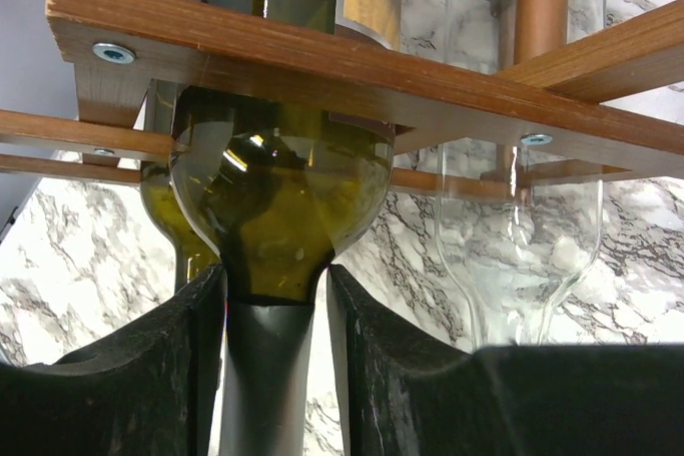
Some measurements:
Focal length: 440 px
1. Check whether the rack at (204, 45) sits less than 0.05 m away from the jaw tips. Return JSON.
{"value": false}
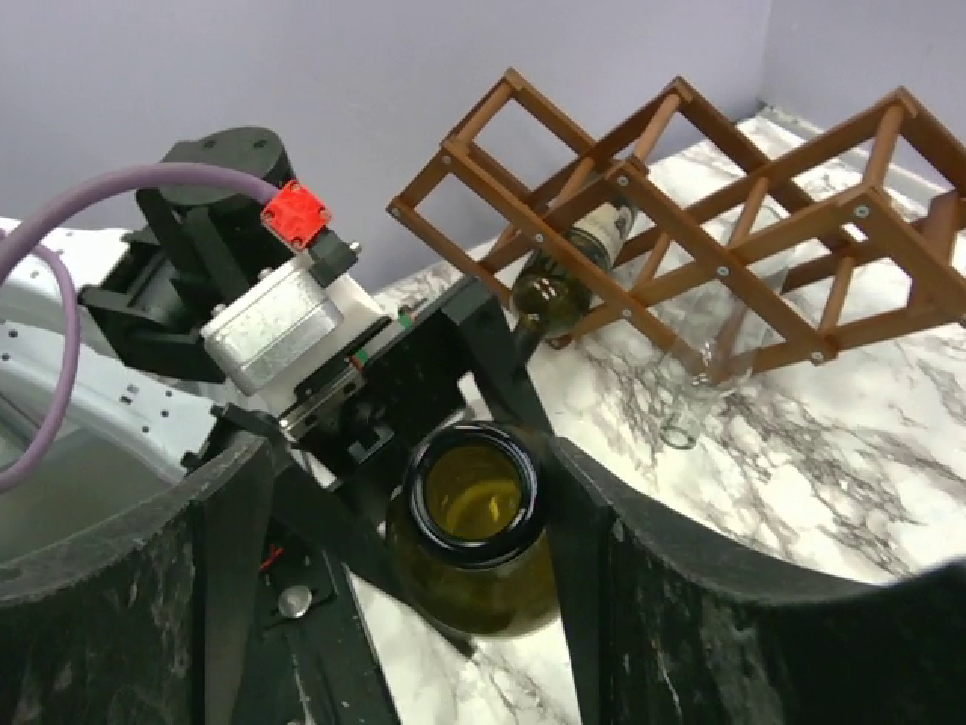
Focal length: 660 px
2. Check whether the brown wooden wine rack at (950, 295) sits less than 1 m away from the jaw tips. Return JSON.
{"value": true}
